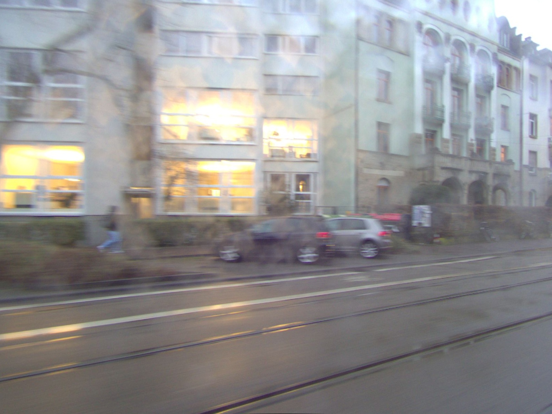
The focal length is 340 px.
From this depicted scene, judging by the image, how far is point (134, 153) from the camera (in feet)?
74.4

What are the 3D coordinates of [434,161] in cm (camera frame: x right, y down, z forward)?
(1059, -288, 2229)

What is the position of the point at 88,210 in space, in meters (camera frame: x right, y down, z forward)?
(-7.87, 0.16, 14.54)

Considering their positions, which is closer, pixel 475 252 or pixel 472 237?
pixel 475 252

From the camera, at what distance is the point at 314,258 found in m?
10.3

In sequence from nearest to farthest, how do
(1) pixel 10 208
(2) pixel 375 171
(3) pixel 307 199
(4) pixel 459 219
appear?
(1) pixel 10 208, (4) pixel 459 219, (2) pixel 375 171, (3) pixel 307 199

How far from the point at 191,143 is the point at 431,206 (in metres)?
12.8

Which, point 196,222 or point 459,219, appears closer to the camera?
point 196,222

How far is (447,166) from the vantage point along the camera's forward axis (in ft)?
74.5

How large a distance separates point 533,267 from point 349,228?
5.48 metres

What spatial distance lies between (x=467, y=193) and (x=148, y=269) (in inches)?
1028

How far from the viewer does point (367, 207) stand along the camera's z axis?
72.5 ft

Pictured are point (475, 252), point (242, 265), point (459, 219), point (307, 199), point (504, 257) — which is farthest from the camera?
point (307, 199)

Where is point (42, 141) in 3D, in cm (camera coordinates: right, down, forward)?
(-971, -260, 1447)

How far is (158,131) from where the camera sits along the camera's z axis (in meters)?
18.5

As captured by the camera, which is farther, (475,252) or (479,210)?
(479,210)

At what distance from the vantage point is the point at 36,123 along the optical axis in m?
14.4

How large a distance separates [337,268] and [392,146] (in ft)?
51.8

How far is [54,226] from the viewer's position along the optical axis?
1271 centimetres

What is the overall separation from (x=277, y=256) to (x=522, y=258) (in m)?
8.38

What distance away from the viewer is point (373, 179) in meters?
22.3

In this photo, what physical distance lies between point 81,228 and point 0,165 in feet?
14.3

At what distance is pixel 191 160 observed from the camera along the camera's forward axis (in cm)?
1853
